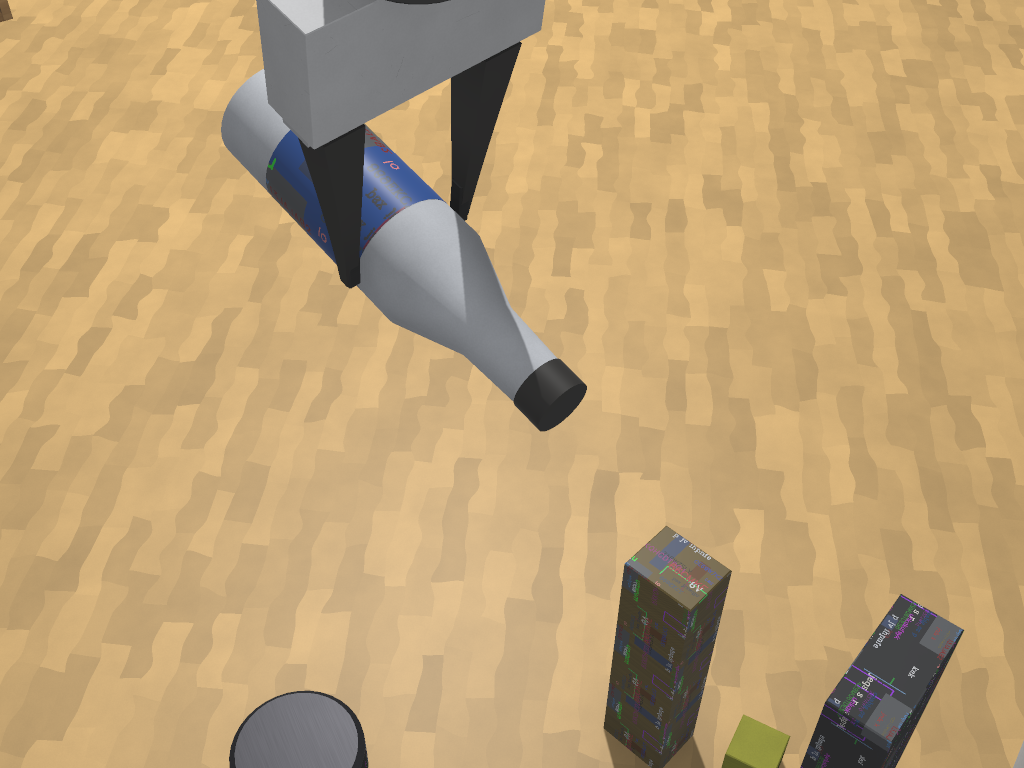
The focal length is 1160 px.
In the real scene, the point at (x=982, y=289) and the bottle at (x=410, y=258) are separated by 30.1 inches, point to point.
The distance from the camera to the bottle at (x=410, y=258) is 21.0 inches.
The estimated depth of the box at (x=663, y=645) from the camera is 26.2 inches.
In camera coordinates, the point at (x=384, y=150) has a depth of 22.4 inches.
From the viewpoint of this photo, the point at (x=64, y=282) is 43.5 inches away.
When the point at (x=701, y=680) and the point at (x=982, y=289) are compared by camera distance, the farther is the point at (x=982, y=289).
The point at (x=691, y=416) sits 38.8 inches from the camera.
